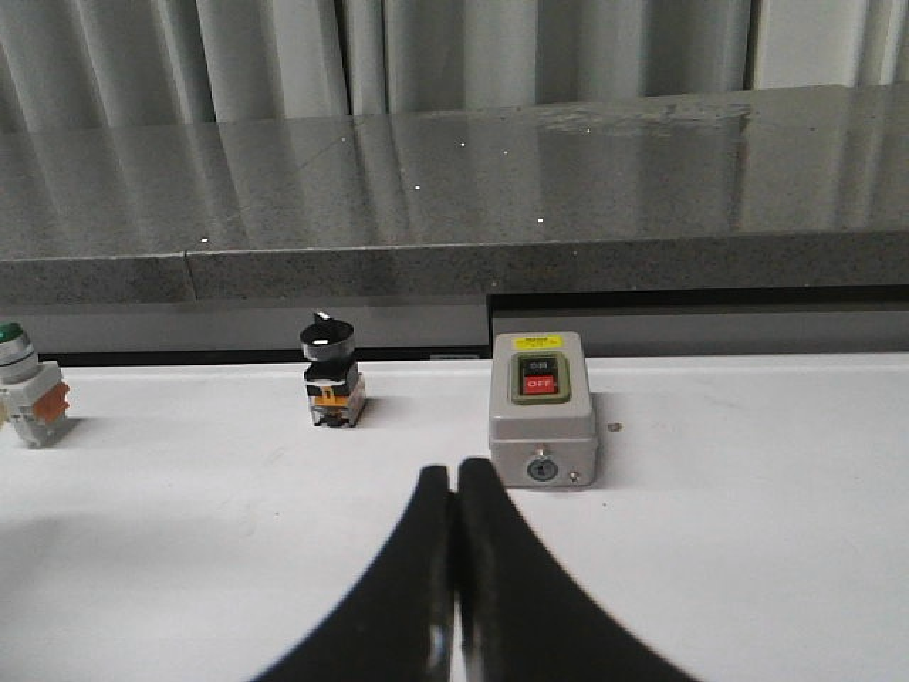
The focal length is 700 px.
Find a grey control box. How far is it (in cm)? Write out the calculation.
Position in the image: (541, 408)
Opposite edges: (490, 409), (592, 409)
Apparent span = 592 - 490 = 102 px
True span ≈ 5.5 cm
Distance from the camera = focal length × true span / apparent span = 700 × 5.5 / 102 = 37.7 cm
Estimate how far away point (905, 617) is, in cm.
30.4
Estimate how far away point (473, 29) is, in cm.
107.9
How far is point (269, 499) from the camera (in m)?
0.409
